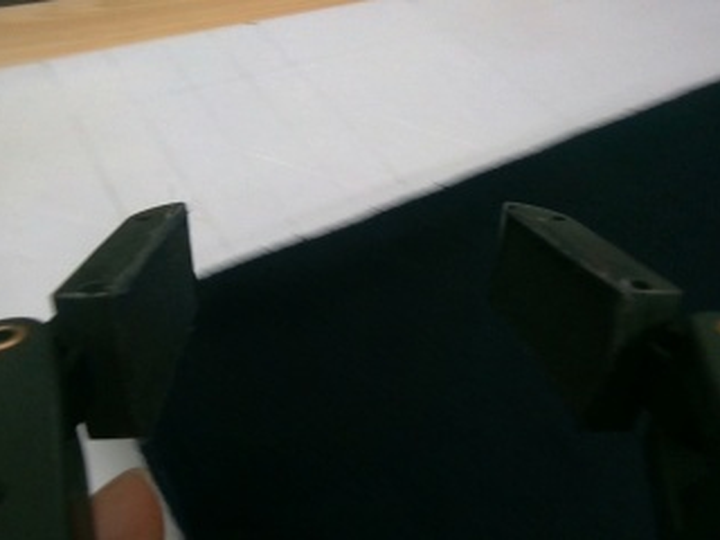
Depth to pixel column 581, row 55, please. Answer in centimetres. A rough figure will do. Format: JSON -> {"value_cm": 35}
What is the depth value of pixel column 525, row 379 in centimetres? A rough figure will do. Format: JSON -> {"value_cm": 18}
Of pixel column 421, row 264 and pixel column 174, row 516, which has the smaller depth? Format: JSON -> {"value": "pixel column 174, row 516"}
how far away is pixel column 1, row 250 from the camera in this shot
Answer in centimetres. A rough figure will do. Format: JSON -> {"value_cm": 17}
In this image, which is closer: pixel column 581, row 151 or pixel column 597, row 469? Format: JSON -> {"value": "pixel column 597, row 469"}
Tell me the distance between pixel column 597, row 469 and pixel column 421, row 264. Answer in centimetres. A rough figure will do. Format: JSON -> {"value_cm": 9}
